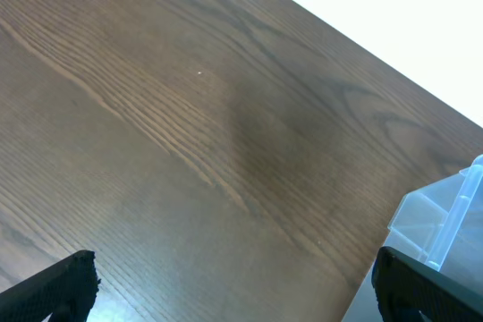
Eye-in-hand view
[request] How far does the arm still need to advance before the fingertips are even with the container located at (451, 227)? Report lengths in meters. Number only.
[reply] 0.155
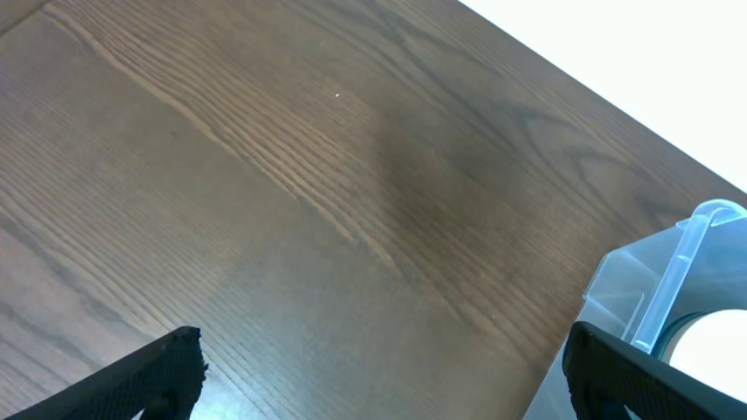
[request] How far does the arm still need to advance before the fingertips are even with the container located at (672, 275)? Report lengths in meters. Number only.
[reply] 0.167
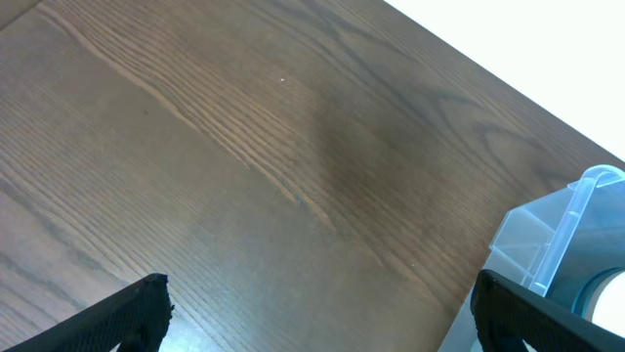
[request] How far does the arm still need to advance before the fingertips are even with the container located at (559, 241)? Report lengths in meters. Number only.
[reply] 0.160
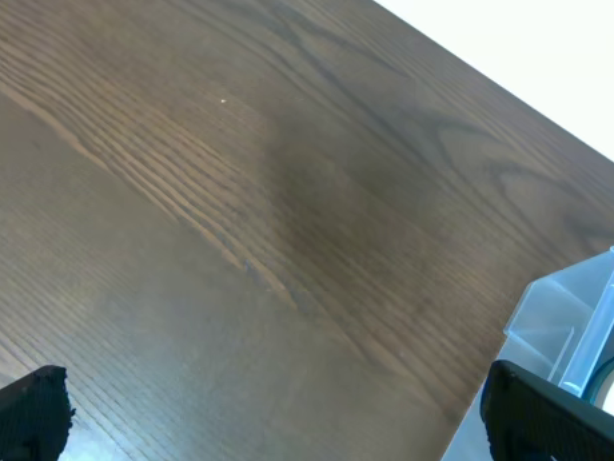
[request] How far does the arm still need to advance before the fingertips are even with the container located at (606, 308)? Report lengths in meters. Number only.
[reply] 0.167
